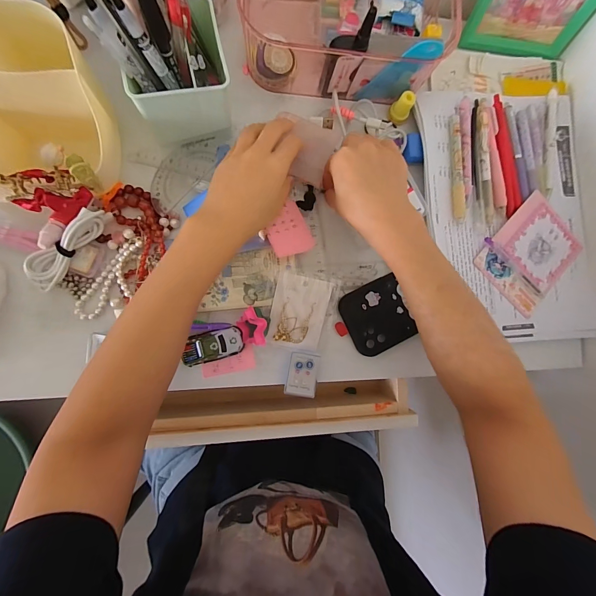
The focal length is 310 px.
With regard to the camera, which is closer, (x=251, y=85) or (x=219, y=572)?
(x=219, y=572)

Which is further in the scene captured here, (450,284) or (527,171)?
(527,171)

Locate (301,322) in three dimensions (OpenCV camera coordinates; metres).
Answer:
(0.004, 0.026, 0.340)

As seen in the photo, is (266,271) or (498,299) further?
(498,299)

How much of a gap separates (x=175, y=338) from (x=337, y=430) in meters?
0.227

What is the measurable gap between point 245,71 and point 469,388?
1.319ft

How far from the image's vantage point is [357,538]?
25.6cm

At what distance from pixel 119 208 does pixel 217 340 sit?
0.173m

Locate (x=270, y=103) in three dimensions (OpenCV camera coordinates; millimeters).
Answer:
(-33, -229, 370)

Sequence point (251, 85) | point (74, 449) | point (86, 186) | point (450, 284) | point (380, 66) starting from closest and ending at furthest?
point (74, 449)
point (450, 284)
point (86, 186)
point (380, 66)
point (251, 85)

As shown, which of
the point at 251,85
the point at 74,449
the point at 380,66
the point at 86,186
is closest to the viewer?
the point at 74,449

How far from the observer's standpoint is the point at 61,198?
28.6 centimetres

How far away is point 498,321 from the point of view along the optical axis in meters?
0.367

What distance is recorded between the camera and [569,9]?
36.8cm

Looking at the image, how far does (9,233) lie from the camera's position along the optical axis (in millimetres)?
306

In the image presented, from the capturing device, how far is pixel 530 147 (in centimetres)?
37.9

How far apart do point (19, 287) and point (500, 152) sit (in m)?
0.543

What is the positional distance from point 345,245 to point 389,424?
0.223 m

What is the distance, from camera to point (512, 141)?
0.375 meters

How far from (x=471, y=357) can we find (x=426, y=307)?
54mm

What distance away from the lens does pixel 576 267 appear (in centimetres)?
38.6

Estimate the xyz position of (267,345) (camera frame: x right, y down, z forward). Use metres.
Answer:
(-0.033, 0.051, 0.341)

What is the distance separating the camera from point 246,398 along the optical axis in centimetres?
41.6
